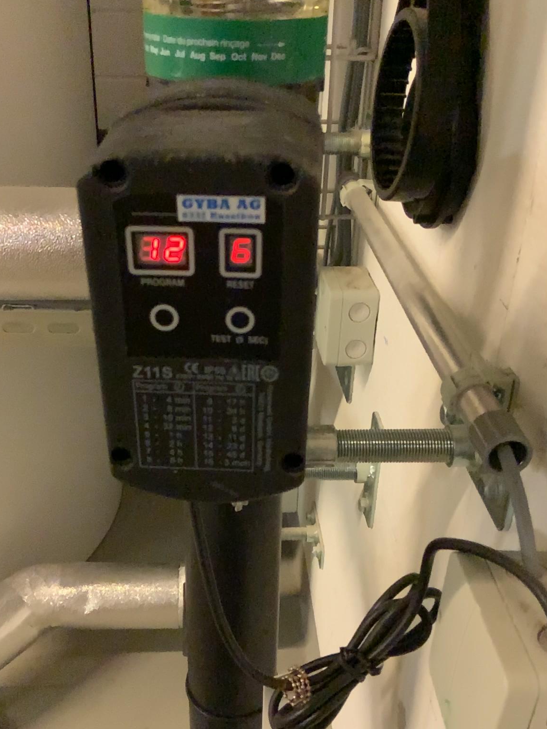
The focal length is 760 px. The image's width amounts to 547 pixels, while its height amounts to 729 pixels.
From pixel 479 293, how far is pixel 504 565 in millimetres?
169

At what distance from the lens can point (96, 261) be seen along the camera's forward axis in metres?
0.35

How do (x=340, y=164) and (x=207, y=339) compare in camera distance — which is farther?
(x=340, y=164)

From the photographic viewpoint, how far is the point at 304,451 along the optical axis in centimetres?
27

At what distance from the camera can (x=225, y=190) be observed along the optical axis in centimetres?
22

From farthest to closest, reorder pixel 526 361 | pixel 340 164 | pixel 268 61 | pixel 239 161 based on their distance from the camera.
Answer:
1. pixel 340 164
2. pixel 526 361
3. pixel 268 61
4. pixel 239 161

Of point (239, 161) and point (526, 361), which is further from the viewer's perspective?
point (526, 361)

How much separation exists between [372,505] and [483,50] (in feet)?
1.47

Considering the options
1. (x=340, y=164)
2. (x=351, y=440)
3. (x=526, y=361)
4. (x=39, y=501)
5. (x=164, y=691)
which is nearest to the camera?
(x=526, y=361)

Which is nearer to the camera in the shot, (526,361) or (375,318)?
(526,361)

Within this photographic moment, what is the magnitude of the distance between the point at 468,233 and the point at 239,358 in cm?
27

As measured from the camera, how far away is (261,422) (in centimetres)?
26

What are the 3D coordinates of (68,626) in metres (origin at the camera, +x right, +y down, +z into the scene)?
(-0.33, 0.42, 1.19)

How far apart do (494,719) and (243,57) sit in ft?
0.95

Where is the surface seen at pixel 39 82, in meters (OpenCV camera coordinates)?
(-0.34, -0.40, 1.10)

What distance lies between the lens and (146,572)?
3.86 feet

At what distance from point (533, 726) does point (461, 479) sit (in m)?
0.21

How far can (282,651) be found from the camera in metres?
1.32

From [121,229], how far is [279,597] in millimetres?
1307

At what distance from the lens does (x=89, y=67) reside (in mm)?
1257

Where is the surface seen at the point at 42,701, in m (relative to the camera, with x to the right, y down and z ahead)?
(-0.36, 0.53, 1.18)

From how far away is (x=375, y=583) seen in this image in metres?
0.78

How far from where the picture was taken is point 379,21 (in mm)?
662
